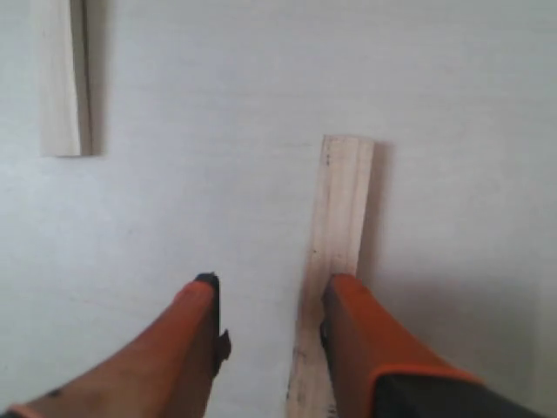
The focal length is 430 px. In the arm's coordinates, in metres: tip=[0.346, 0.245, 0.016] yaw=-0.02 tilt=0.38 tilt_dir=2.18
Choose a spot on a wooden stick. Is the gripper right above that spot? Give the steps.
Wooden stick: pixel (58, 17)
Spot straight below the gripper: (293, 278)
Gap right in the picture ≈ -0.091 m
Gap up in the picture ≈ 0.092 m
Picture right, in the arm's axes = (cos(yaw), sin(yaw)) = (cos(-0.02), sin(-0.02)) = (1.000, -0.020)
Picture up, in the arm's axes = (-sin(yaw), cos(yaw)) = (0.020, 1.000)
Move = gap right × picture right + gap up × picture up = -0.091 × (1.000, -0.020) + 0.092 × (0.020, 1.000) = (-0.089, 0.094) m
Goal = tip + move = (0.346, 0.245) + (-0.089, 0.094) = (0.257, 0.339) m
Length of the move = √((-0.089)² + 0.094²) = 0.129 m
Lined up (within 0.02 m)? 0.129 ≥ 0.02, so no
